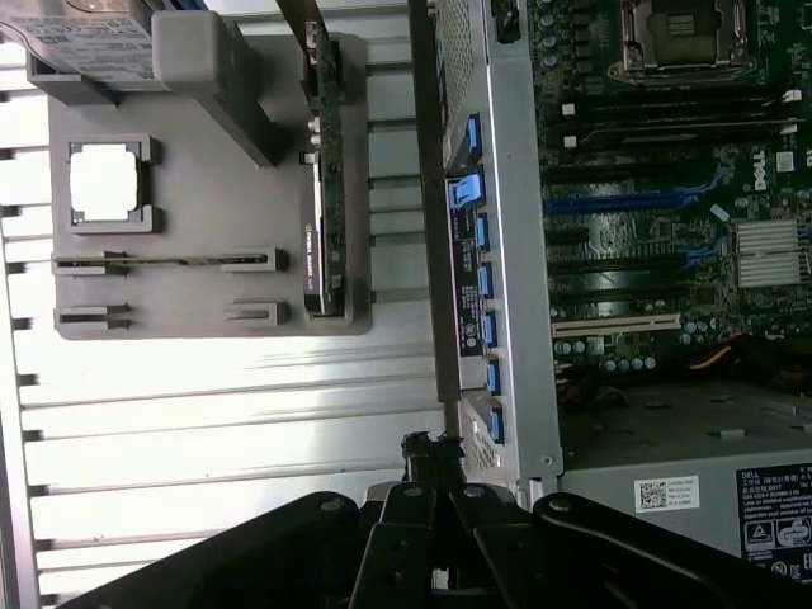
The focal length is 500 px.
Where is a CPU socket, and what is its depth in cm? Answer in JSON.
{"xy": [678, 41], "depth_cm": 32.9}
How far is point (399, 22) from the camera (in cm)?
34.8
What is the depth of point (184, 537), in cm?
35.7
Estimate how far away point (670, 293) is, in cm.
33.3
